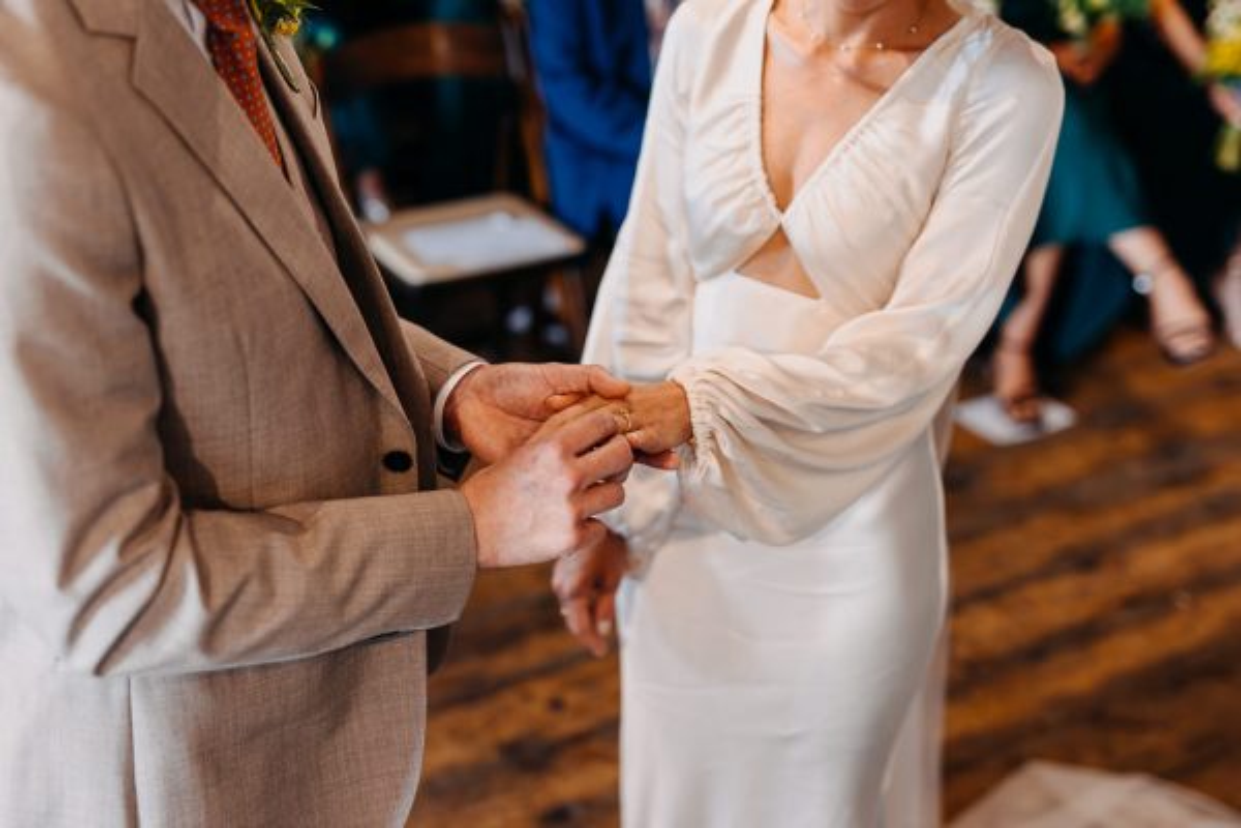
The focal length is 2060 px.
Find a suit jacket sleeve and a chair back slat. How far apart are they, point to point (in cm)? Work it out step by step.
Suit jacket sleeve: pixel (435, 355), depth ≈ 194.3 cm
Chair back slat: pixel (418, 56), depth ≈ 379.5 cm
Difference across the image ≈ 63.3 cm
Depth difference = 379.5 - 194.3 = 185.2 cm
Straight-line distance = √(difference across the image² + depth difference²) = √(63.3² + 185.2²) = 195.7 cm
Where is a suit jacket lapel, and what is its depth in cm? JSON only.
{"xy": [350, 234], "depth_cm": 173.6}
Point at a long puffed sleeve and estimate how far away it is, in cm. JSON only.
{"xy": [888, 350], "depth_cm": 195.3}
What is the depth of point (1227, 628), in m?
3.215
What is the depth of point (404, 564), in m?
1.645
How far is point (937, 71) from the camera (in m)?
1.978
